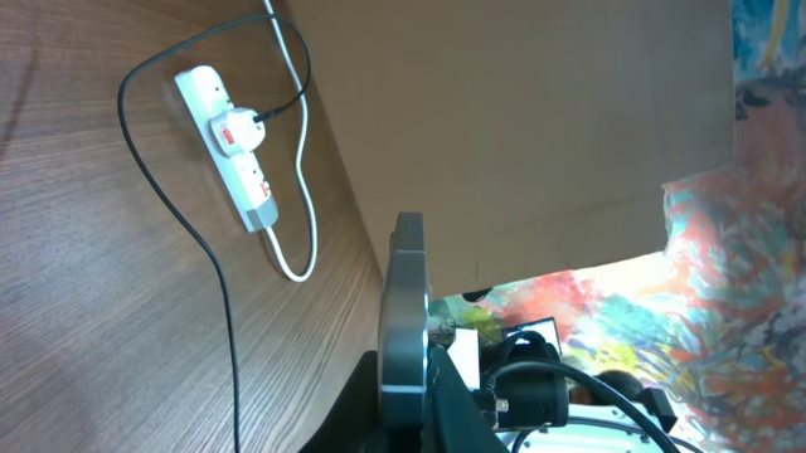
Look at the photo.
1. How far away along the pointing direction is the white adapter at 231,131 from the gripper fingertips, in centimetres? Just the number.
38.2
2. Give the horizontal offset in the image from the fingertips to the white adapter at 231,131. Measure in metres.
left 0.192
